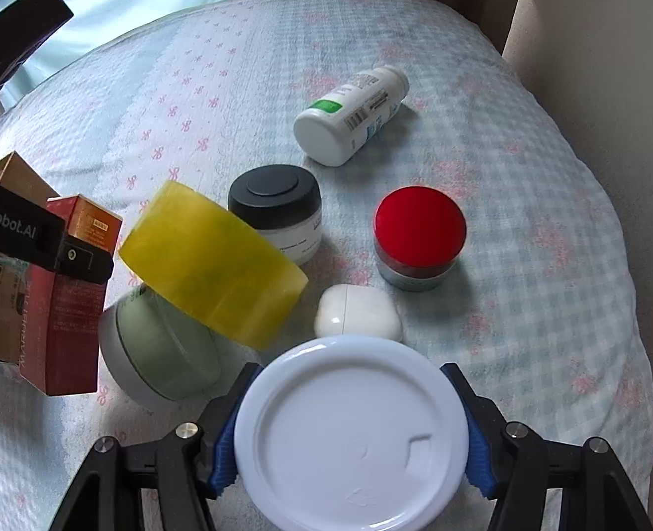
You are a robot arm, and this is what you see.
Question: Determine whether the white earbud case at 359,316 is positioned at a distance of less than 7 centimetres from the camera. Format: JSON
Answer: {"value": false}

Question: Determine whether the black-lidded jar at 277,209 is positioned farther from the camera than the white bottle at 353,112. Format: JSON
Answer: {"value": false}

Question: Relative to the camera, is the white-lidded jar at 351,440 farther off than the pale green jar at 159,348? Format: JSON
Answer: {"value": false}

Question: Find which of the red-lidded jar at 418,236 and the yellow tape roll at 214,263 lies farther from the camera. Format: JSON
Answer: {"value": "red-lidded jar"}

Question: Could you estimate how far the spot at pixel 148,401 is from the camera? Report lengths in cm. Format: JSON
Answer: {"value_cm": 12.8}

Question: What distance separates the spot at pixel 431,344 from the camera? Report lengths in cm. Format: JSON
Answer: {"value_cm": 17.1}

